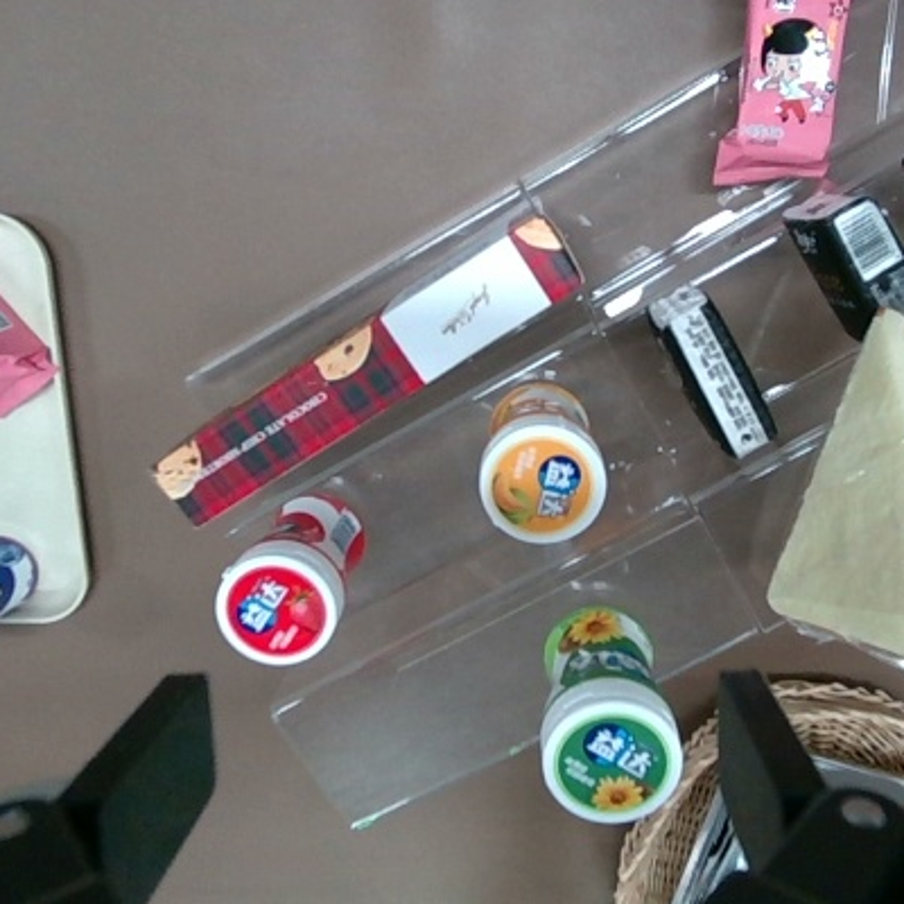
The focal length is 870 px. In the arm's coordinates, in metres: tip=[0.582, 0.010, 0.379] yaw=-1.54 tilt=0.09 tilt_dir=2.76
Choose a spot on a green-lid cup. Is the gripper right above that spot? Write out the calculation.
Green-lid cup: pixel (609, 749)
Going straight down, the gripper lands at: (536, 338)
Error right in the picture ~ 0.033 m
Error up in the picture ~ -0.125 m
Picture right, in the arm's axes = (cos(yaw), sin(yaw)) = (cos(-1.54), sin(-1.54)) = (0.031, -1.000)
Picture up, in the arm's axes = (-sin(yaw), cos(yaw)) = (1.000, 0.031)
Move = error right * picture right + error up * picture up = 0.033 * (0.031, -1.000) + (-0.125) * (1.000, 0.031) = (-0.124, -0.037) m
New position = tip + move = (0.582, 0.010) + (-0.124, -0.037) = (0.458, -0.027) m
Distance to move = sqrt((-0.124)**2 + (-0.037)**2) = 0.129 m
Lined up (within 0.02 m)? 0.129 >= 0.02, so no
